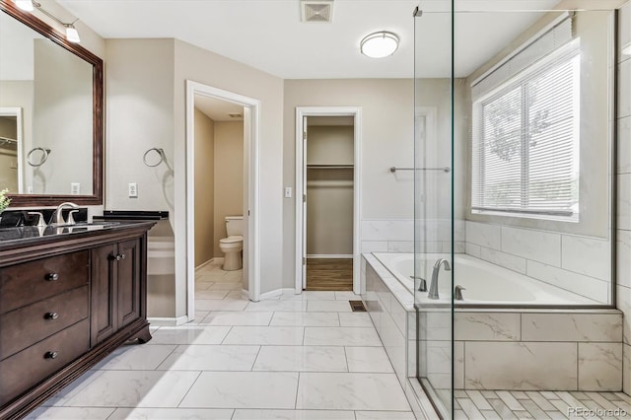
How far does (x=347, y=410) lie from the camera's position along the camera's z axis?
1.44m

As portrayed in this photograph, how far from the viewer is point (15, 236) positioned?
51.9 inches

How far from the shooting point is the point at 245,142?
314 cm

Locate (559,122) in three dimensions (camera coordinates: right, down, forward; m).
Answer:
(1.49, -0.53, 1.77)

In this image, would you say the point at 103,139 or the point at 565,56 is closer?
the point at 565,56

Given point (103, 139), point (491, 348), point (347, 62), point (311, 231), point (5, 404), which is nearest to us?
point (5, 404)

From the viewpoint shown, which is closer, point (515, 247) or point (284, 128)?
point (515, 247)

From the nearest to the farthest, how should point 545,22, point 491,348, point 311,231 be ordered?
point 491,348, point 545,22, point 311,231

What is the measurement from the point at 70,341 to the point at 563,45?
326 centimetres

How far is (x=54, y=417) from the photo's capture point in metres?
1.40

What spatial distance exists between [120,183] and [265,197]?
128 centimetres

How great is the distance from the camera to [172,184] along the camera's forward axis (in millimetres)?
2420

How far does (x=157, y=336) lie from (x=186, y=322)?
0.89 feet

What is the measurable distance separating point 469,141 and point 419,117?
61 centimetres

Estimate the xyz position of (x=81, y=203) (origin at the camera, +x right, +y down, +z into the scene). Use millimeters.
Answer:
(-1765, -48, 2184)

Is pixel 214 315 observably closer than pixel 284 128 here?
Yes

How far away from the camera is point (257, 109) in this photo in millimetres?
2979

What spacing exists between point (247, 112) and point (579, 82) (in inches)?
104

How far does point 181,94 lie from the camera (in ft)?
8.08

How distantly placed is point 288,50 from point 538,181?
88.4 inches

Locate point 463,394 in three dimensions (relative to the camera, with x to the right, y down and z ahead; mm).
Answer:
(762, 950, 1488)

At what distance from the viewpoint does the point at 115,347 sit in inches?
71.6

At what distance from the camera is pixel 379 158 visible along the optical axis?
3.24 m
